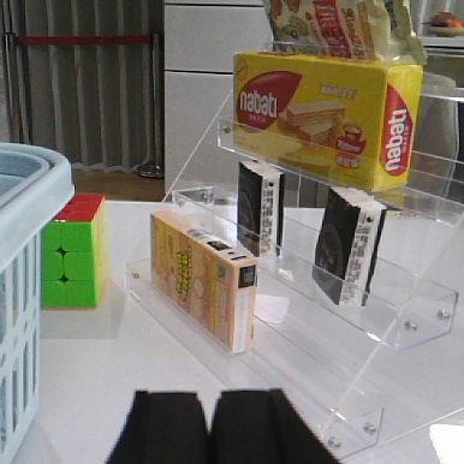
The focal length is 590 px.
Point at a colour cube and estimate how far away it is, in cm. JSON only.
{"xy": [72, 251], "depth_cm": 55.3}
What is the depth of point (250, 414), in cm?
10.4
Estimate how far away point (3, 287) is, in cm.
31.1
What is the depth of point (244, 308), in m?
0.485
